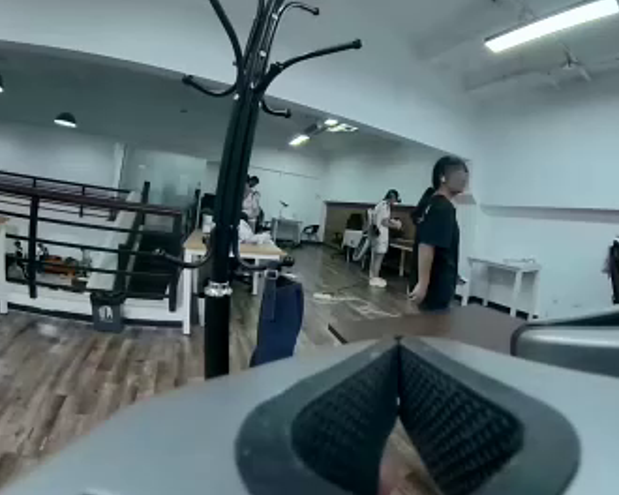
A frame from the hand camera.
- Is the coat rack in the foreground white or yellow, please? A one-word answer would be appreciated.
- Black
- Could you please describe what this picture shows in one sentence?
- A robot or gripper camera looks out over a spacious indoor workspace with a coat rack, tables, railings and a few people standing around.
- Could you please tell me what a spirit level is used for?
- A spirit level is used to check whether a surface is perfectly horizontal or vertical.
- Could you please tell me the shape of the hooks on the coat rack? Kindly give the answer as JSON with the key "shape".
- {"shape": "curved"}
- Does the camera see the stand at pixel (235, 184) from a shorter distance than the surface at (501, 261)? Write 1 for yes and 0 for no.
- 1
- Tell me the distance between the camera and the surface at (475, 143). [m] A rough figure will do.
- 3.3 meters
